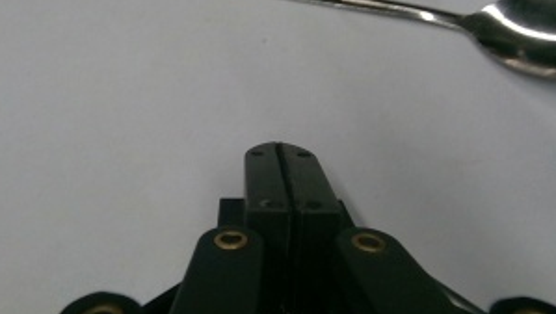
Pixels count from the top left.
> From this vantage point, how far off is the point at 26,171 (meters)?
0.115 meters from the camera.
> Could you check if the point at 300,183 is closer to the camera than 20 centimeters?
Yes
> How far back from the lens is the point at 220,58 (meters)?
The camera is 0.130 meters from the point at 220,58.
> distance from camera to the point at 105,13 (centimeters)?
About 13.8 centimeters.
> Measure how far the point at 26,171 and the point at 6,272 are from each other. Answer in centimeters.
About 2.9 centimeters, straight-line.
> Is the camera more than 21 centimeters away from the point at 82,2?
No
